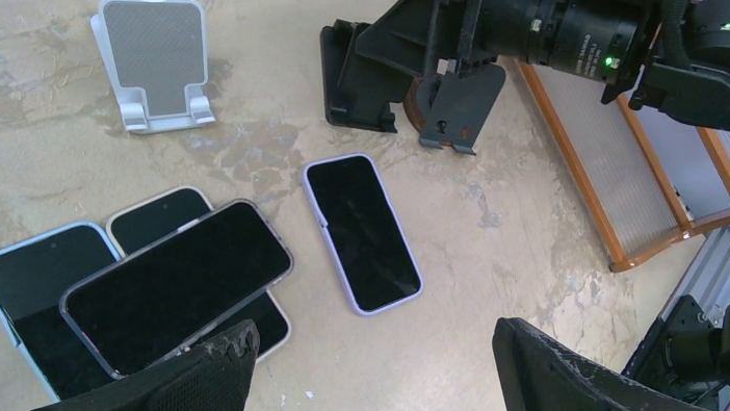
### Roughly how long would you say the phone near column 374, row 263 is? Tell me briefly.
About 150 mm.

